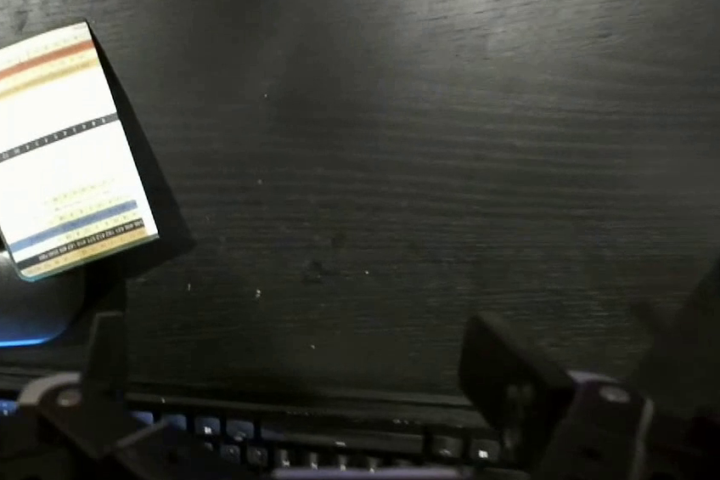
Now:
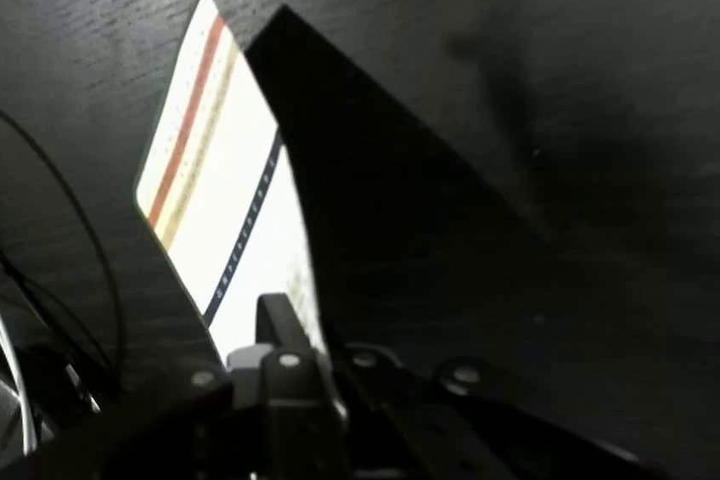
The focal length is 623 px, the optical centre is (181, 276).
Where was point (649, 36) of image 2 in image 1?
[312, 48]
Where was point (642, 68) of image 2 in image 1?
[309, 62]
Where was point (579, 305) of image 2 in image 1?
[276, 174]
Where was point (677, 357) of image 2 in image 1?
[312, 201]
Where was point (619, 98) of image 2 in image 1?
[299, 74]
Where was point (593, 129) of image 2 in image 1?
[288, 87]
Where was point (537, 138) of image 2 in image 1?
[265, 87]
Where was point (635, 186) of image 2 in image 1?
[302, 117]
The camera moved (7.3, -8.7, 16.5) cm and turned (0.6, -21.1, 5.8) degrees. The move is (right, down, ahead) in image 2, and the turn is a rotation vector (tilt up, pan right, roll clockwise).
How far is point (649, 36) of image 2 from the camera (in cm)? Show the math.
Match in image 1: (312, 48)
Lens distortion: small
Corrected for the turn = (312, 48) rotated by (-0.6, 21.1, -5.8) degrees = (554, -6)
Disparity in x = 554 - 649 = -95 px
Pixels from centre = 554 - 181 = 373 px
Depth = (focal length · move right - pixels from centre · move ahead) / disparity = (623 · 7.3 - 373 · 16.5) / (-95) = (4547.9 - 6154.5) / (-95) = -1606.6 / (-95) = 16.9 cm
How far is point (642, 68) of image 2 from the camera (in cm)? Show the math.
Match in image 1: (309, 62)
Lens distortion: small
Corrected for the turn = (309, 62) rotated by (-0.6, 21.1, -5.8) degrees = (552, 10)
Disparity in x = 552 - 642 = -90 px
Pixels from centre = 552 - 181 = 371 px
Depth = (focal length · move right - pixels from centre · move ahead) / disparity = (623 · 7.3 - 371 · 16.5) / (-90) = (4547.9 - 6121.5) / (-90) = -1573.6 / (-90) = 17.5 cm
